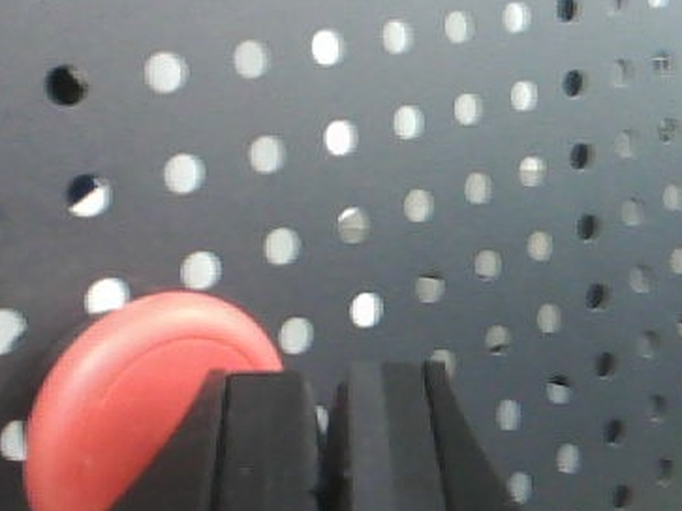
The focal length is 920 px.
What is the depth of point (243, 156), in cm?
15.3
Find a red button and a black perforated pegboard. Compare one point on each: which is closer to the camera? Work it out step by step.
Red button: at (121, 389), depth: about 12.5 cm
Black perforated pegboard: at (408, 55), depth: about 17.2 cm
Compare the depths: 12.5 < 17.2
Answer: red button
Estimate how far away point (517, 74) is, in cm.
19.0
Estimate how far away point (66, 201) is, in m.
0.14
